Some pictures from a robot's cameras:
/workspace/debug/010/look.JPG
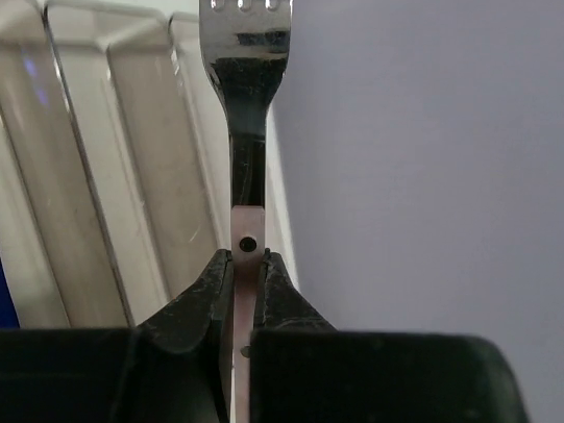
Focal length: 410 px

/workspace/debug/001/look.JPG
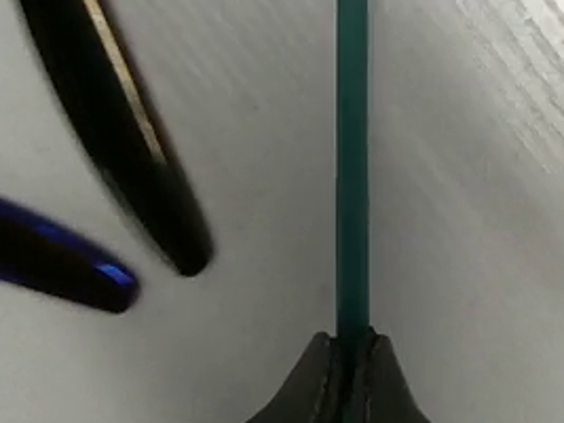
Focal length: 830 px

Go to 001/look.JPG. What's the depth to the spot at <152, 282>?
18.5 cm.
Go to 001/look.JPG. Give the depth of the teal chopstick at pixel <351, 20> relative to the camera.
16.4 cm.
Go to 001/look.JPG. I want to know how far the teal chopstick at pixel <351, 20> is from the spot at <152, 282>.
7.1 cm.
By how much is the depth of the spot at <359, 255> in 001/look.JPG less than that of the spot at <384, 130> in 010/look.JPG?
28.4 cm.
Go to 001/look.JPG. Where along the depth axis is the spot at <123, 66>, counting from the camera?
17.4 cm.
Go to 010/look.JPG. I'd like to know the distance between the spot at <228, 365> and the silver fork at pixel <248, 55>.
8.5 cm.
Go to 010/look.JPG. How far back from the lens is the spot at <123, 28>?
24.0 cm.
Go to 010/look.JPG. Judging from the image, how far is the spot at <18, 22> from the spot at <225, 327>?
21.2 cm.
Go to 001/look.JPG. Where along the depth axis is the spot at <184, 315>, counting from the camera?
18.6 cm.
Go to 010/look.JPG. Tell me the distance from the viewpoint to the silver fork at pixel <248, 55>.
11.8 cm.
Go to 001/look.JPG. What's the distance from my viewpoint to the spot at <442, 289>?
17.4 cm.
